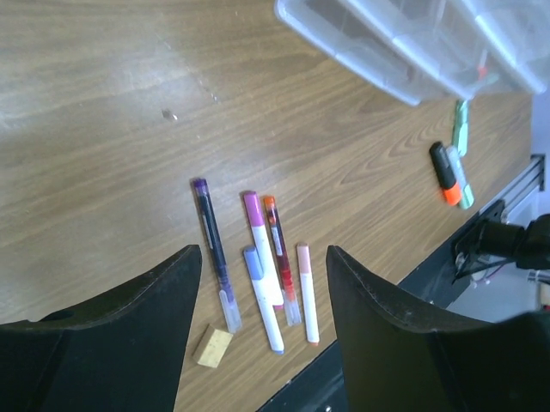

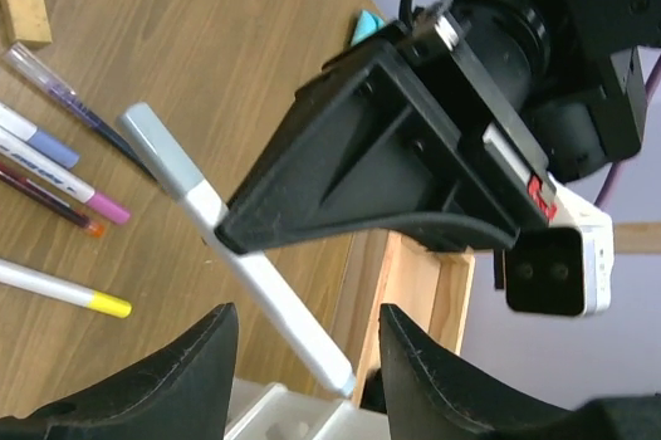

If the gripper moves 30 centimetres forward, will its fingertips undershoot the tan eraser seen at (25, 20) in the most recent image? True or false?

false

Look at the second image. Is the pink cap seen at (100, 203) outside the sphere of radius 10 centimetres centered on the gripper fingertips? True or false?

true

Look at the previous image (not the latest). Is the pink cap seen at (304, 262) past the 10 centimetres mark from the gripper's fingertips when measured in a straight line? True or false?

true

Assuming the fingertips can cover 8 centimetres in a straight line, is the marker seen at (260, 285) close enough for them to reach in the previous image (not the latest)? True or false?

false

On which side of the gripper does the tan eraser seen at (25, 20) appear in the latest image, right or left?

left

